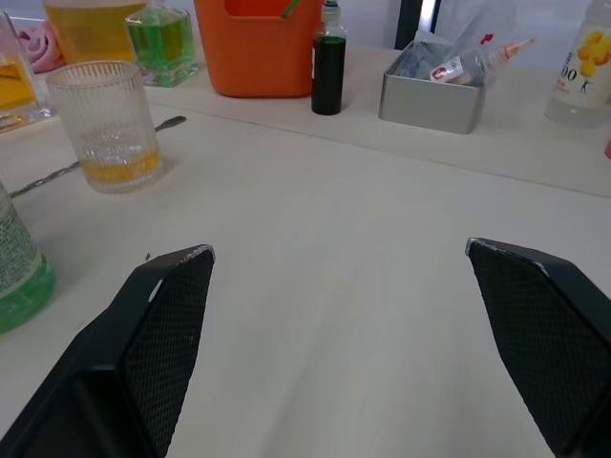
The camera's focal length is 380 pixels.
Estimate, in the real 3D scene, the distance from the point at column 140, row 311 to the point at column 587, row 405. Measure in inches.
3.0

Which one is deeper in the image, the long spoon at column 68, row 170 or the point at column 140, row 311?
long spoon at column 68, row 170

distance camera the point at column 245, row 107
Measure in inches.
19.0

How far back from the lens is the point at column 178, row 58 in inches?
21.6

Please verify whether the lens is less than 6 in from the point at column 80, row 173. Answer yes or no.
No.

